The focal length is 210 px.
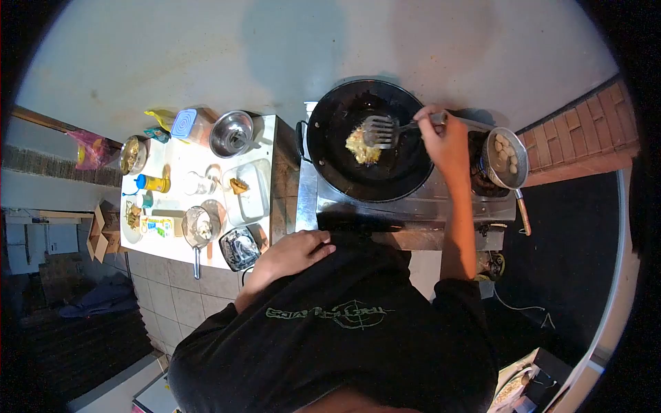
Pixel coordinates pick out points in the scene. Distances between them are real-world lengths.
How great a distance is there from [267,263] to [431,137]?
0.32 meters

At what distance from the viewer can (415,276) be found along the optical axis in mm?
1373

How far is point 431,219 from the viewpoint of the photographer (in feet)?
1.90

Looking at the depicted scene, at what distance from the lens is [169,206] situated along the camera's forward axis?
78.0cm

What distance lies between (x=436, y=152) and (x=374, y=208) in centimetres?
30.6

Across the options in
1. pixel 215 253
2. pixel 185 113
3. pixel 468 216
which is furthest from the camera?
pixel 215 253

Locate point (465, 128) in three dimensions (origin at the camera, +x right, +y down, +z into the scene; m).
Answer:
(0.219, -0.120, 0.257)

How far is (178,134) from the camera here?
1.913ft

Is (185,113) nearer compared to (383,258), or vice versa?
(383,258)

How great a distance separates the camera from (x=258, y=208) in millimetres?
758

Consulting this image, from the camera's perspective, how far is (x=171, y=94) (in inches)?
19.42

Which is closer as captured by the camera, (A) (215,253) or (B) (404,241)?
(B) (404,241)

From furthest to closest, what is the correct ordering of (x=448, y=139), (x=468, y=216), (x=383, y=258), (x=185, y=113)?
(x=185, y=113) → (x=383, y=258) → (x=468, y=216) → (x=448, y=139)

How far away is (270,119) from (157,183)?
0.58 metres

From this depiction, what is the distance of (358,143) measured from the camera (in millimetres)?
532

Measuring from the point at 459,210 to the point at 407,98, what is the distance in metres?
0.36

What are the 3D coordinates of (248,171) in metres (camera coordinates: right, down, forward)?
(-0.277, -0.128, 0.735)

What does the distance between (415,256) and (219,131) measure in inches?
53.26

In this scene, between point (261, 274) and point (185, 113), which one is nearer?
point (261, 274)

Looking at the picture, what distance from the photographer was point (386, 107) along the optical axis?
0.50 metres

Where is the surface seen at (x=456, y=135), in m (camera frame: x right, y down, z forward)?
(0.189, -0.100, 0.245)

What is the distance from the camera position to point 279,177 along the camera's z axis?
1491 millimetres

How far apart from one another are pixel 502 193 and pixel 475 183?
0.364 ft
